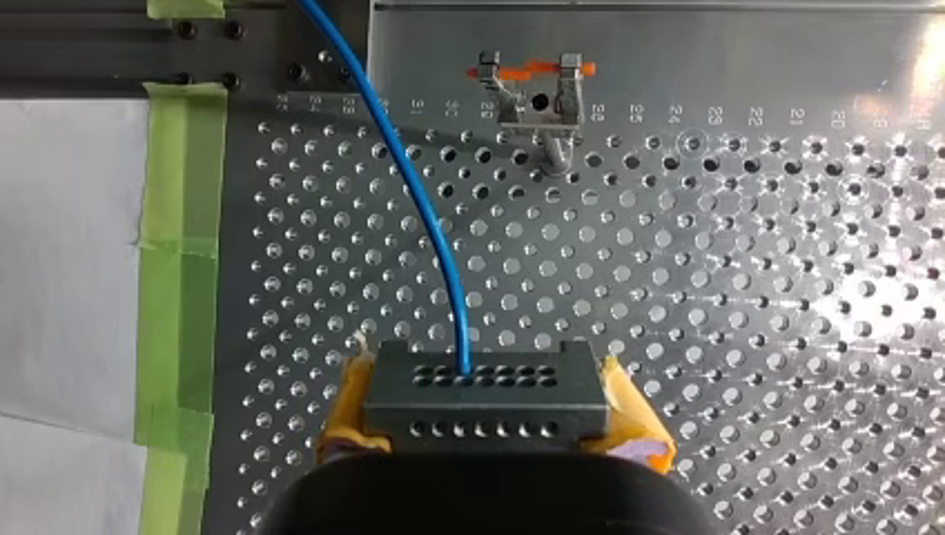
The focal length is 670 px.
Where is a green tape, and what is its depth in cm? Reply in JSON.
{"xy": [179, 277], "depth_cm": 40.3}
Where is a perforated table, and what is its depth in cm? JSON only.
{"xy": [845, 224], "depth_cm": 34.3}
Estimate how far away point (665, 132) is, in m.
0.35
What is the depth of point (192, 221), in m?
0.40
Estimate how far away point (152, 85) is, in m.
0.40
